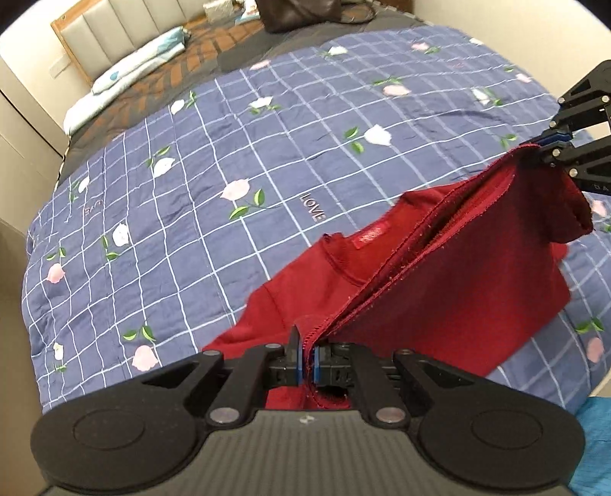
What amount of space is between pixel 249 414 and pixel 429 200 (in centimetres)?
38.9

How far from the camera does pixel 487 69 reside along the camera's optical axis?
49.1cm

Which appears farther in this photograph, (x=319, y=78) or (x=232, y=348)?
(x=319, y=78)

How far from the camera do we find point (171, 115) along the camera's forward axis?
0.561 metres

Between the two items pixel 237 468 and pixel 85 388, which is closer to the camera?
pixel 237 468

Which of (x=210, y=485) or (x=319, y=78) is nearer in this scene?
(x=210, y=485)

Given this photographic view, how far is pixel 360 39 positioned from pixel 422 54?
0.580 feet

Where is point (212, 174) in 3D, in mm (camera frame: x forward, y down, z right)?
(472, -164, -171)

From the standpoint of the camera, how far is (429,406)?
0.207ft

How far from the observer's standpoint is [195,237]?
1.422 feet

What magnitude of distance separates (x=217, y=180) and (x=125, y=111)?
2.225 ft

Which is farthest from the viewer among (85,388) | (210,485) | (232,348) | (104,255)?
(104,255)

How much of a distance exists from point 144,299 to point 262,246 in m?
0.217

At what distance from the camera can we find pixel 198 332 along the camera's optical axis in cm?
37.3

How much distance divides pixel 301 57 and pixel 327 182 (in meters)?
0.423

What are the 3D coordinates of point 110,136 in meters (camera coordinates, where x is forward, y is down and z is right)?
(0.698, -0.428, -0.652)

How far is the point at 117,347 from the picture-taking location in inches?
15.10

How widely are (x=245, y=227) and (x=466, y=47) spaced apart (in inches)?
31.55

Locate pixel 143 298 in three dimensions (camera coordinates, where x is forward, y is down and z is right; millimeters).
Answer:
(408, 54, -268)

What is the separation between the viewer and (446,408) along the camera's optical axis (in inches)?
2.29

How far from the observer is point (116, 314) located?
407 millimetres

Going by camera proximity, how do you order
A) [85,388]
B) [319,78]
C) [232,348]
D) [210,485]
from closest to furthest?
[210,485]
[232,348]
[85,388]
[319,78]

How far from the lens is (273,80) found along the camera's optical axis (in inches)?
21.68
